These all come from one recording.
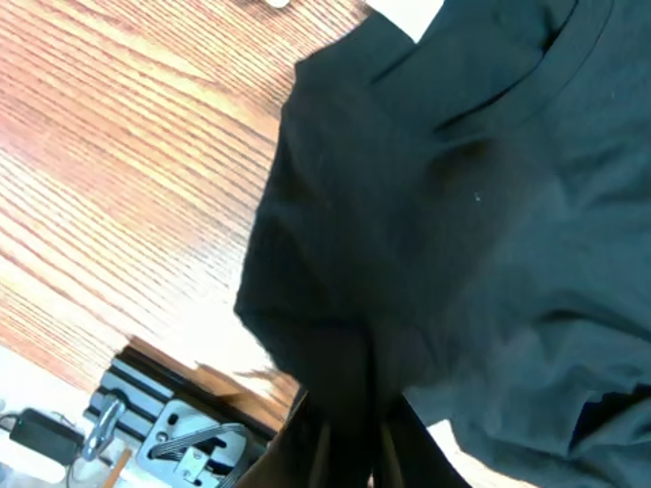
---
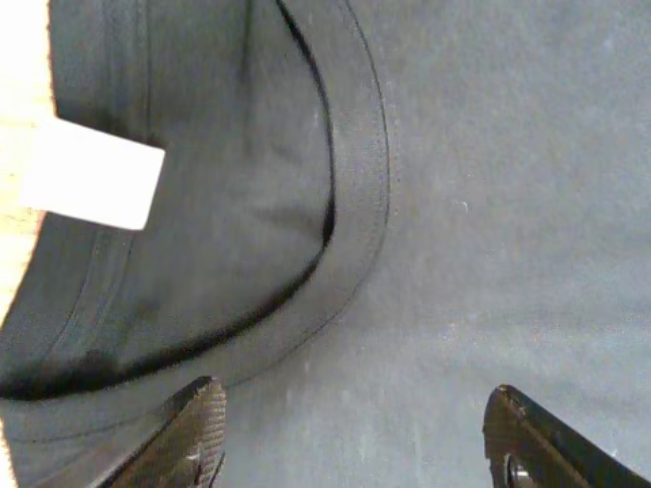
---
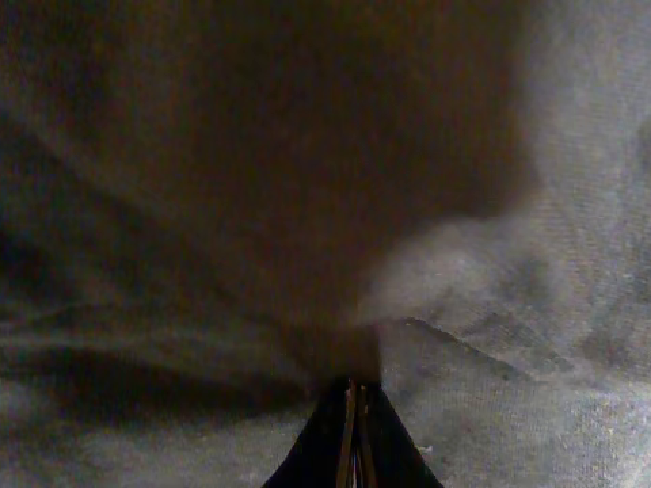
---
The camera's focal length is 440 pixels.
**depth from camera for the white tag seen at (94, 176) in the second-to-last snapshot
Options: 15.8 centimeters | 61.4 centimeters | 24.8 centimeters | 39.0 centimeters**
15.8 centimeters

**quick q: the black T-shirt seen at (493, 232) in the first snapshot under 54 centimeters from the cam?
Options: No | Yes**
Yes

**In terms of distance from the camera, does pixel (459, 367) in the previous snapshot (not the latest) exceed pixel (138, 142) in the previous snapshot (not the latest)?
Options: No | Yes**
Yes

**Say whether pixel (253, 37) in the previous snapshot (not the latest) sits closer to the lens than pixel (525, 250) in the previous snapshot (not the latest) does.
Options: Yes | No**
Yes

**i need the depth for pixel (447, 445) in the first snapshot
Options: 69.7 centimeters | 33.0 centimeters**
33.0 centimeters

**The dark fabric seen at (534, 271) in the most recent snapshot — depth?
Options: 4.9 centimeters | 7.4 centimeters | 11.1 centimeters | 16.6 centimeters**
7.4 centimeters

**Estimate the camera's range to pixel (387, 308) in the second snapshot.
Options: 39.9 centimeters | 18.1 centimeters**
18.1 centimeters

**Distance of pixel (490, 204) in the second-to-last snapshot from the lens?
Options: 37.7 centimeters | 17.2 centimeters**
17.2 centimeters

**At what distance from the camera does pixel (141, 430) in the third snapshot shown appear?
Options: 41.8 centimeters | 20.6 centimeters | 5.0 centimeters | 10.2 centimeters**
10.2 centimeters

